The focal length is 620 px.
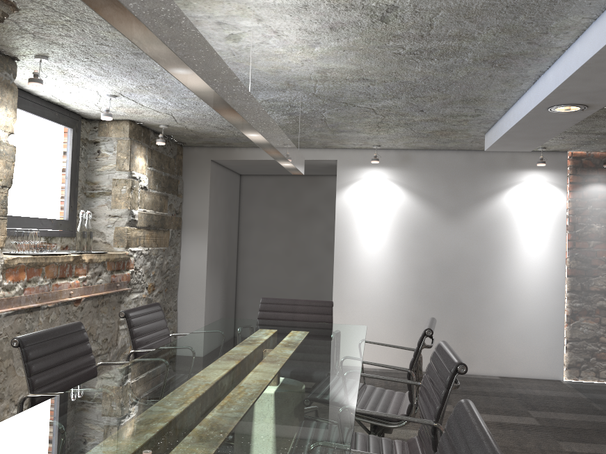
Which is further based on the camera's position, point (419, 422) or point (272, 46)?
point (272, 46)

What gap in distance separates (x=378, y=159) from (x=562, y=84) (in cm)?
291

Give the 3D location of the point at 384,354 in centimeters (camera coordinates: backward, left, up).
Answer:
(-602, -79, -124)

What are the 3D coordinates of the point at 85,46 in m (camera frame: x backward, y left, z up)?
(-3.07, 1.09, 0.91)

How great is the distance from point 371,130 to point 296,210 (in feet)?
8.51

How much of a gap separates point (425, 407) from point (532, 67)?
1924 millimetres

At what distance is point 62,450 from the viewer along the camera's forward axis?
1.41m

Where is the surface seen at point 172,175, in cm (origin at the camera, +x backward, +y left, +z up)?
(-599, 127, 50)

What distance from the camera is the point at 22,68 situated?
3519 mm

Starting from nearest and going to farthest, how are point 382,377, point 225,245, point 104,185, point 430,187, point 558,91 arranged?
1. point 382,377
2. point 558,91
3. point 104,185
4. point 430,187
5. point 225,245

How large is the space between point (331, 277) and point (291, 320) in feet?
11.7

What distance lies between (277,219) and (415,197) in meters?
2.09

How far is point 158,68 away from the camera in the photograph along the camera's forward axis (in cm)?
343

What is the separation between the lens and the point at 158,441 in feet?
4.91

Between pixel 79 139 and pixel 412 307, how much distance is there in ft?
11.1

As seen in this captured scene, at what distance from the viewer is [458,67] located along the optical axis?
10.6ft

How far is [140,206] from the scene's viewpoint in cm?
519

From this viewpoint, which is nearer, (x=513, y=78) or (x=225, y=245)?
(x=513, y=78)

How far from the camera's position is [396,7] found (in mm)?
2449

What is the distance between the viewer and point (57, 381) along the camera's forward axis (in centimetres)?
230

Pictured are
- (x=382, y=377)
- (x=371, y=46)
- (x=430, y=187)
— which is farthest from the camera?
(x=430, y=187)

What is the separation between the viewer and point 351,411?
1.84 m
